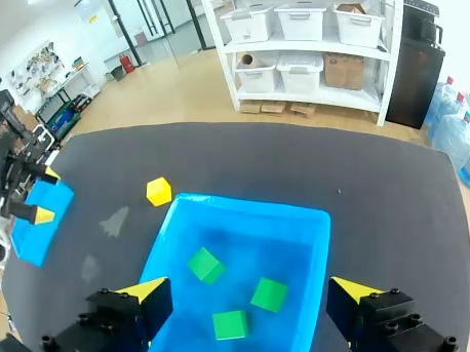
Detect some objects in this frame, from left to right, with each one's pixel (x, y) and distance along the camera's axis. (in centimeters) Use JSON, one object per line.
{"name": "yellow cube", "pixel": [158, 190], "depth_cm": 30.8}
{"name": "green cube", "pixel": [206, 267], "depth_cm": 23.1}
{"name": "green cube", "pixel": [234, 324], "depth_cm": 19.2}
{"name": "white storage bin", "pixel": [261, 79], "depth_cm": 131.0}
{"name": "green cube", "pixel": [269, 295], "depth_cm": 21.0}
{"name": "white storage bin", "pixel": [301, 72], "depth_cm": 117.8}
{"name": "white shelf", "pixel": [330, 43], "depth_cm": 93.1}
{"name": "cardboard box", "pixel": [343, 71], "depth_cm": 118.5}
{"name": "white shelf", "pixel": [367, 99], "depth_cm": 123.4}

